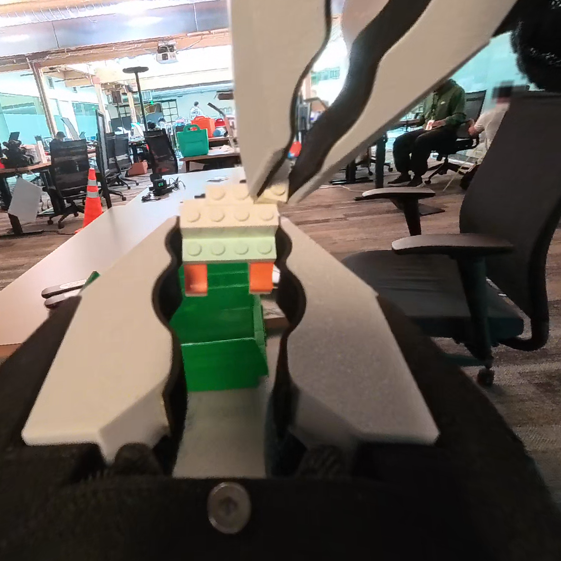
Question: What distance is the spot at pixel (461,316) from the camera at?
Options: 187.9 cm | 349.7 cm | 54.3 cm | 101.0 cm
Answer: 101.0 cm

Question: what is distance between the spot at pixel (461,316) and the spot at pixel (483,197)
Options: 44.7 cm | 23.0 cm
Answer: 44.7 cm

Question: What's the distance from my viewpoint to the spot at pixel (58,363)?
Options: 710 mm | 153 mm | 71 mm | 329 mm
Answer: 71 mm

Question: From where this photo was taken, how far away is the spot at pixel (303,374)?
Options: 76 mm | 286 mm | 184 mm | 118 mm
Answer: 76 mm

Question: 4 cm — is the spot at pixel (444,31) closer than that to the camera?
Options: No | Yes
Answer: No

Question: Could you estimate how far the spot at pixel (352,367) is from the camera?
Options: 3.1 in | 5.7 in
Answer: 3.1 in

